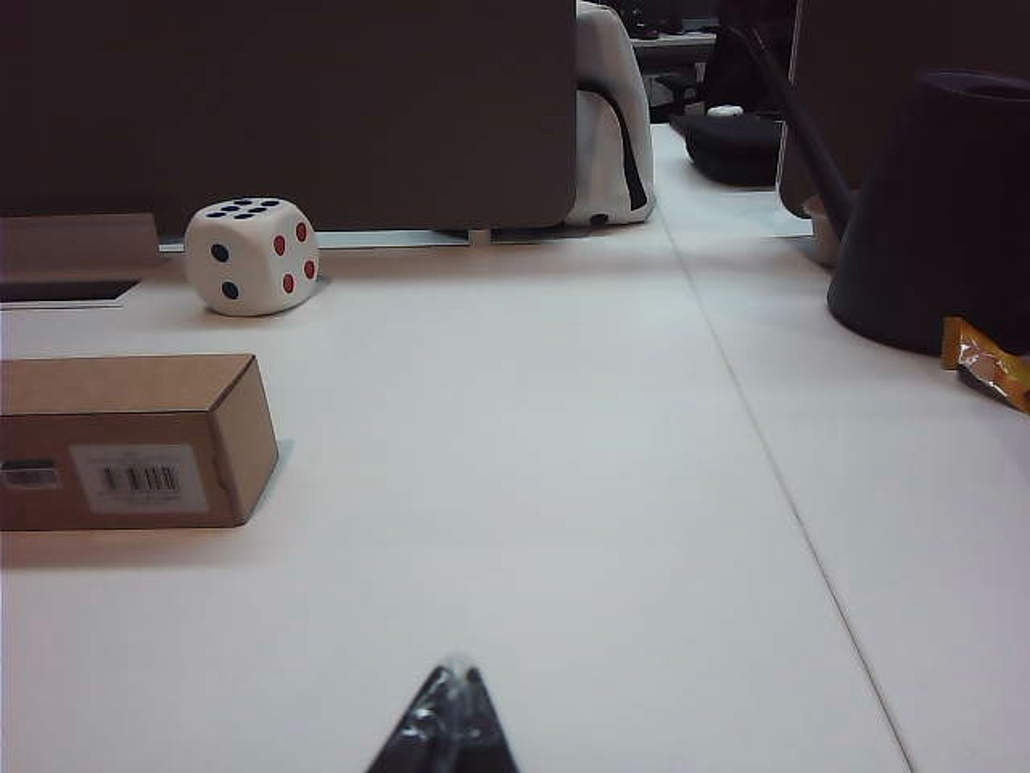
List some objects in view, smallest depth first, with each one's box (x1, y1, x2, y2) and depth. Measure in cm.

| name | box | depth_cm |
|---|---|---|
| brown cardboard box | [0, 354, 277, 530] | 35.0 |
| orange candy wrapper | [941, 317, 1030, 412] | 48.5 |
| black watering can | [726, 0, 1030, 354] | 48.9 |
| white die | [185, 196, 319, 316] | 59.1 |
| black monitor | [779, 0, 1030, 214] | 66.6 |
| black monitor | [0, 0, 575, 237] | 70.9 |
| white backpack | [565, 2, 655, 225] | 78.4 |

